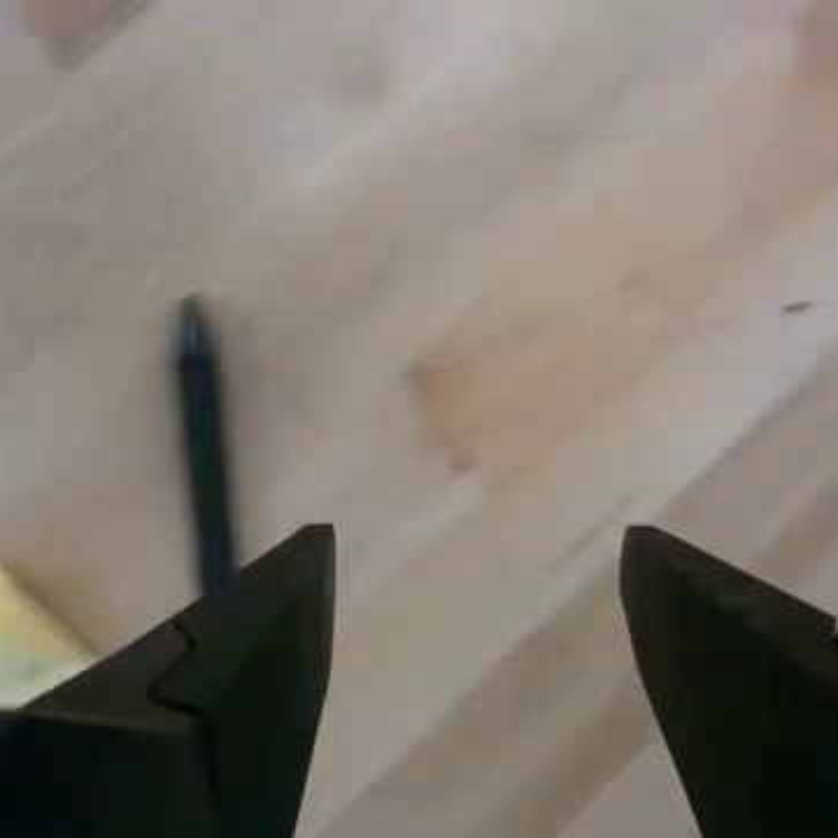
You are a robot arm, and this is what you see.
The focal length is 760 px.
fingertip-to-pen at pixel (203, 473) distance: 7.5 cm
